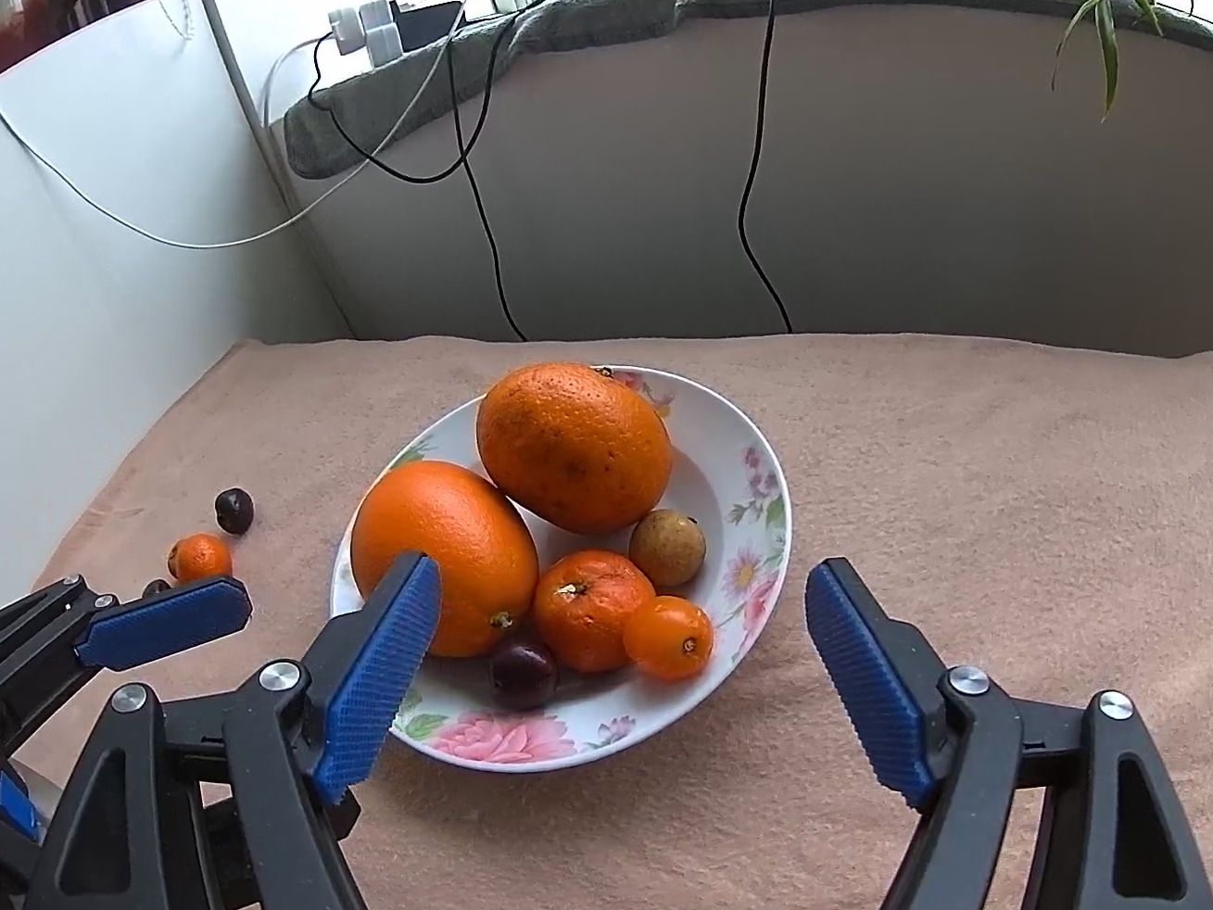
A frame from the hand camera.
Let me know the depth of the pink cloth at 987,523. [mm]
188mm.
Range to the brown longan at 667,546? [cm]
18.8cm.
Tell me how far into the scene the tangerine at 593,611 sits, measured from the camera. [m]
0.168m.
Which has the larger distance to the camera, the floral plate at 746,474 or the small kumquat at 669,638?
The floral plate.
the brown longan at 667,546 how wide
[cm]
2.5cm.
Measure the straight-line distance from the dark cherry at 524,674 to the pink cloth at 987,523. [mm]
180mm.
